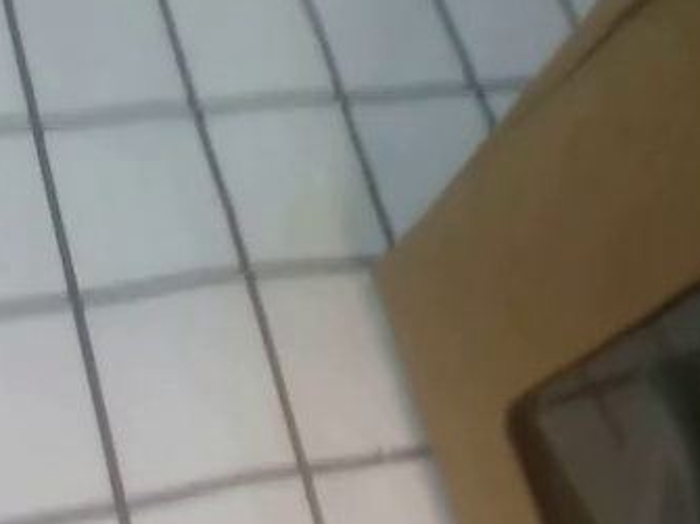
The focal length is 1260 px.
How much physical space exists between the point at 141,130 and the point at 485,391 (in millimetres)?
114

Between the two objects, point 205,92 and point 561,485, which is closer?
point 561,485

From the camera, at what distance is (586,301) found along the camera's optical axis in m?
0.223

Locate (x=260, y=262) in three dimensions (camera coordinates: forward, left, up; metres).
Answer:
(0.302, 0.022, 0.000)

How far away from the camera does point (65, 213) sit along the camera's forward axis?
293 mm

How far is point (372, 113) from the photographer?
1.105 ft

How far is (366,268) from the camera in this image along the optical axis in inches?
12.25

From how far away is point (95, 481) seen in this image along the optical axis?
0.864 ft

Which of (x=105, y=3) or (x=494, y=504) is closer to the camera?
(x=494, y=504)

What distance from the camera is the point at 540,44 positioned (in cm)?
36.3

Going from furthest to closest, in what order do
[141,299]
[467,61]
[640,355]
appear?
[467,61], [141,299], [640,355]

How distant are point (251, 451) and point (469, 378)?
0.052m

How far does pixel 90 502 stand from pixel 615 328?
0.114m

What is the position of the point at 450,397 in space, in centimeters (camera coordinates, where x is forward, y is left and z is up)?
(26.6, -2.1, -2.8)

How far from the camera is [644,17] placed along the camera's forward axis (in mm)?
204

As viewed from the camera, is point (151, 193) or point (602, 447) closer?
point (602, 447)

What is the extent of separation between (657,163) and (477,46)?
0.162m

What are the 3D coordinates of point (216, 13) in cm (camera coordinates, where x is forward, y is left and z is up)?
(33.8, 3.6, 6.8)

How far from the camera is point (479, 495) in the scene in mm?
262

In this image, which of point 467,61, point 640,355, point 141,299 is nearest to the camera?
point 640,355

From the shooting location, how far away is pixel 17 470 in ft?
0.849

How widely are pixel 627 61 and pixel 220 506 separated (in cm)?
12.7

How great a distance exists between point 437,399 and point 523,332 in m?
0.037
